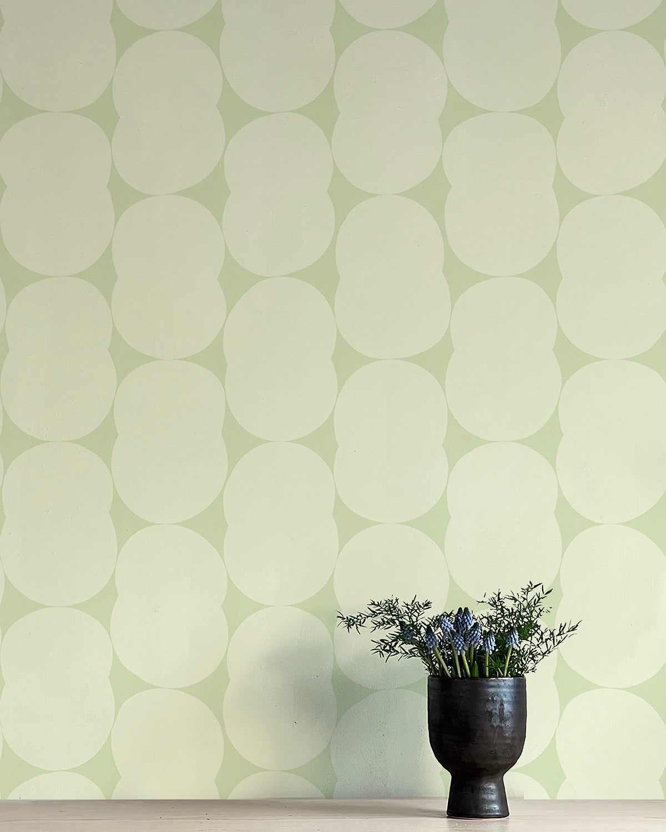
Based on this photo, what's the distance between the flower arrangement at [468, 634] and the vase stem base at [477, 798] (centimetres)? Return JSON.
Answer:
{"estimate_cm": 21.7}
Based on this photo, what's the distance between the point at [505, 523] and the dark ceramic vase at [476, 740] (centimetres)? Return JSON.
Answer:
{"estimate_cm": 37.0}
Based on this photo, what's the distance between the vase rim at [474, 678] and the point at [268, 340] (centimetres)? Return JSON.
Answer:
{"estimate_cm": 61.2}
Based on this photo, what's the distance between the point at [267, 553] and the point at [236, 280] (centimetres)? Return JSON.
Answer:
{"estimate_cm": 42.3}
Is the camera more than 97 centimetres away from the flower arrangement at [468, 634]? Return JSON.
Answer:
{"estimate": true}
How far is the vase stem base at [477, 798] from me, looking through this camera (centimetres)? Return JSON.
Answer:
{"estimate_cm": 177.3}
